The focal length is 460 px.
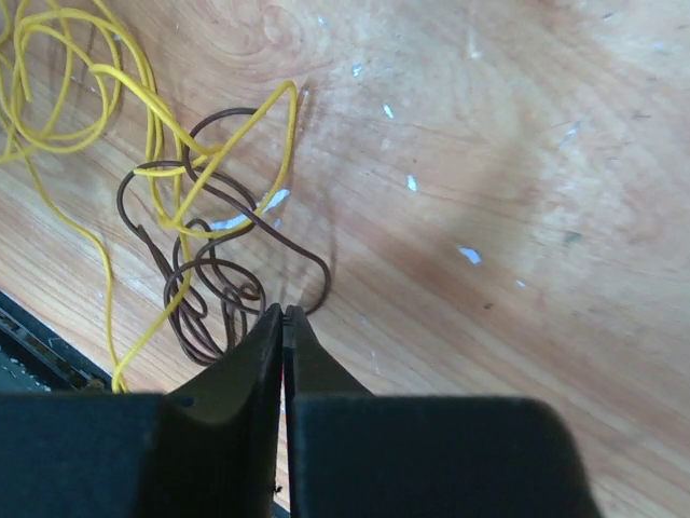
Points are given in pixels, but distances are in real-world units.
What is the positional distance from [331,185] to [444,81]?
4.3cm

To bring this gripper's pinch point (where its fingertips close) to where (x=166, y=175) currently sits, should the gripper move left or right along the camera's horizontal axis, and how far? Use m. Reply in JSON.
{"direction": "left", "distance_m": 0.043}

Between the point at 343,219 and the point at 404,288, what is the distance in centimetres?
2.9

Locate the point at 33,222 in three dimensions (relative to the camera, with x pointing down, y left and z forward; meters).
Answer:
(-0.016, 0.135, 0.189)

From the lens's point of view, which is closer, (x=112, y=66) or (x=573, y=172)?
(x=573, y=172)

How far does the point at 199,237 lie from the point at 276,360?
0.080 metres

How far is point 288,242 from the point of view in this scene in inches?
5.94

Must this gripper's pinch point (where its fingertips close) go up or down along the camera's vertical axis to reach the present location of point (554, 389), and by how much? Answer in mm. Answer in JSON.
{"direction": "down", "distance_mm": 20}

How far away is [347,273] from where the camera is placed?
0.492 feet

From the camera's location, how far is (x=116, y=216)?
173 mm

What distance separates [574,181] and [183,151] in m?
0.118

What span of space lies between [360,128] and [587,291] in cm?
7.6

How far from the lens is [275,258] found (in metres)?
0.157

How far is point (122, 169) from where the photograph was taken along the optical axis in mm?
165

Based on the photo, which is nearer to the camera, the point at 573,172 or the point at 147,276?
the point at 573,172

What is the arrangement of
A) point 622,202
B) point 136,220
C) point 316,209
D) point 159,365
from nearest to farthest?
point 622,202, point 316,209, point 136,220, point 159,365

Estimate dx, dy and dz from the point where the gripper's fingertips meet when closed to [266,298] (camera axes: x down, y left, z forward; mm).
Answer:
(-5, 9, 15)

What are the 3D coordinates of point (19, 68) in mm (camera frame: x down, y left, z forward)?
(-72, 124, 164)

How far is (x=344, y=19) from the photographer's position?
125 mm

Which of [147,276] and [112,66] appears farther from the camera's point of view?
[147,276]

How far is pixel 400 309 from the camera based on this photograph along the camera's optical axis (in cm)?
14.8

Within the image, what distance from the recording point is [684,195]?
0.116 meters

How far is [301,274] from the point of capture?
156 mm

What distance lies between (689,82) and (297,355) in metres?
0.106

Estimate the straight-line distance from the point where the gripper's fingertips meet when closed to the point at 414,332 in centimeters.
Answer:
4.1

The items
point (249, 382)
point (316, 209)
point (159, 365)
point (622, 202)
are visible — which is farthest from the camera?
point (159, 365)

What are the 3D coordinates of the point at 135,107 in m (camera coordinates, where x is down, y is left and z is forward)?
(-0.053, 0.073, 0.154)
